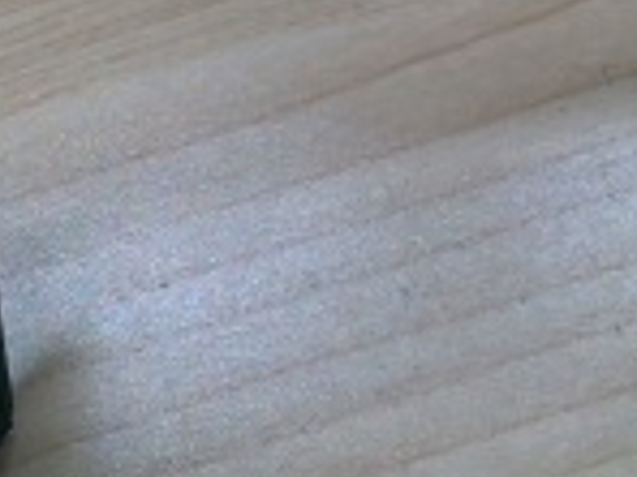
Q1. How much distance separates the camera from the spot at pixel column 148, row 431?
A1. 9.9 cm.

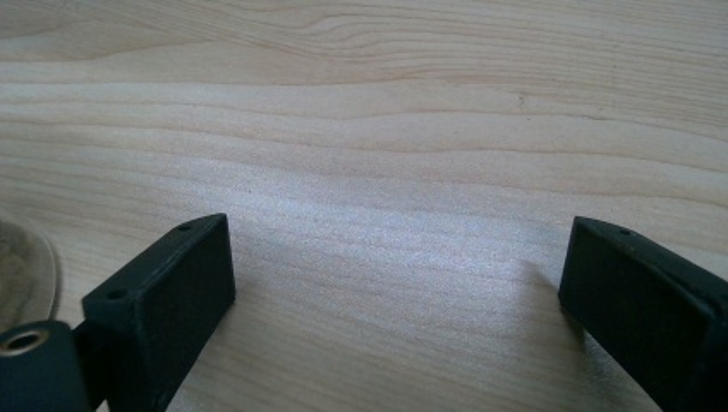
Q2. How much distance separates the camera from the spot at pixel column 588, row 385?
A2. 8.8 cm.

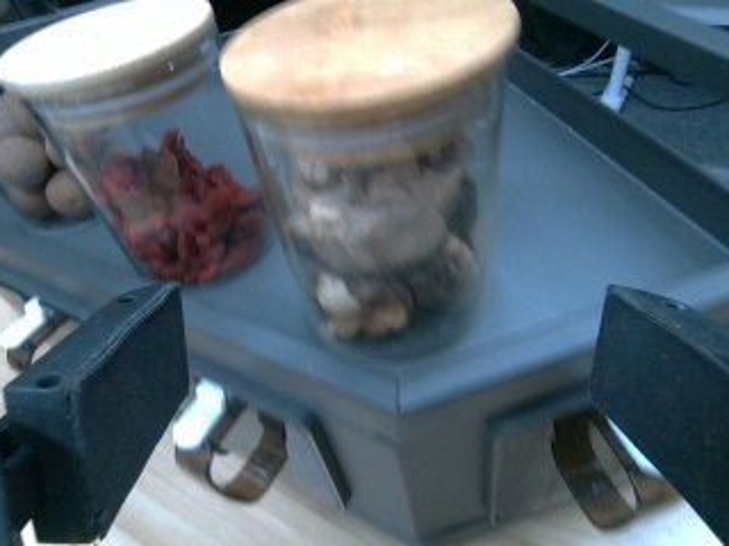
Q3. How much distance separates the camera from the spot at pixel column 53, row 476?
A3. 6.2 cm.

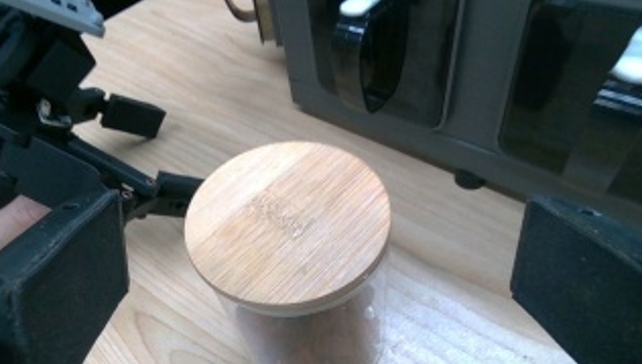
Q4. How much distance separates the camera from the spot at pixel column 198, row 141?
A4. 30.7 cm.

